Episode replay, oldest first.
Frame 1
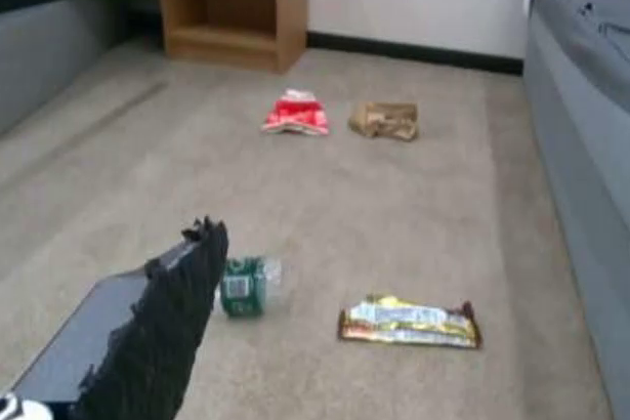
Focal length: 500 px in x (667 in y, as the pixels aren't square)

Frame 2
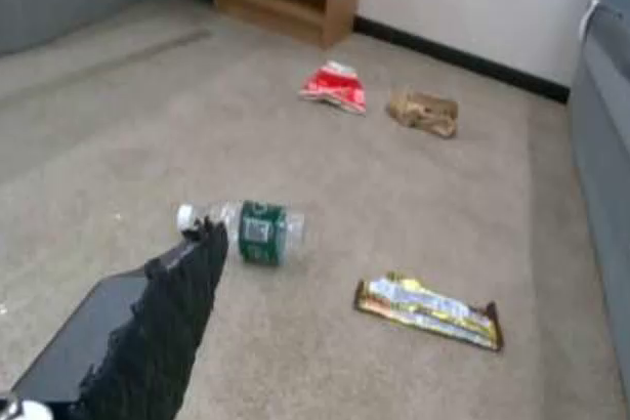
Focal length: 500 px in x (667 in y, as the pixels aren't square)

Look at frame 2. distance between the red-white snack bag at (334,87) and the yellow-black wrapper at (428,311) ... 696 millimeters
